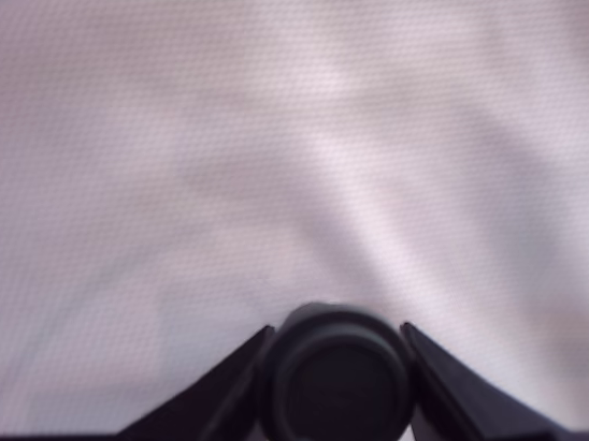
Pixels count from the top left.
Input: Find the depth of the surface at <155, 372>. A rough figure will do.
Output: ~14 cm
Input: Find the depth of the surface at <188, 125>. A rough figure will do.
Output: ~13 cm
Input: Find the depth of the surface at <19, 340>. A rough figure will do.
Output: ~13 cm
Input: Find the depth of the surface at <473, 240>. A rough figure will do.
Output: ~15 cm
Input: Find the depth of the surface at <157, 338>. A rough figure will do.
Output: ~13 cm
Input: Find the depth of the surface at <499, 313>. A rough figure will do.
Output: ~15 cm
